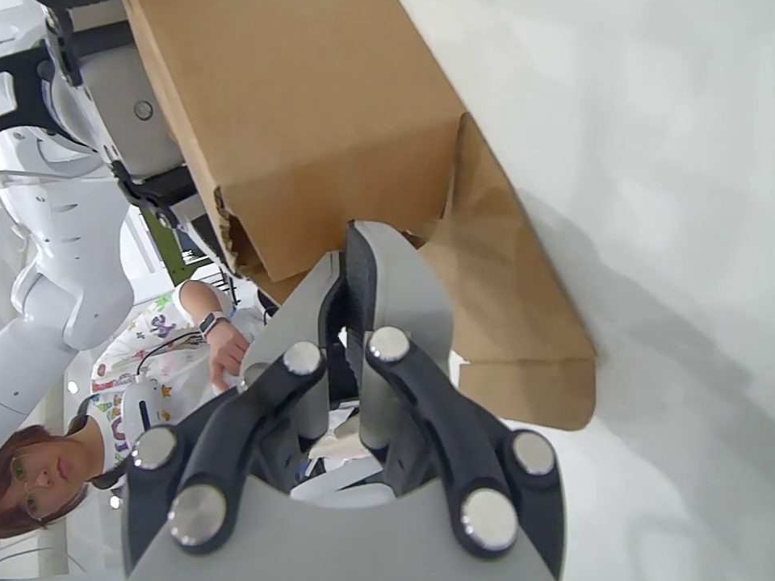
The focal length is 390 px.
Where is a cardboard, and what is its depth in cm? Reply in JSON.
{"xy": [304, 98], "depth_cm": 11.1}
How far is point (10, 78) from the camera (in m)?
0.189
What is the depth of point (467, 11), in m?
0.103
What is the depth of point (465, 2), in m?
0.103
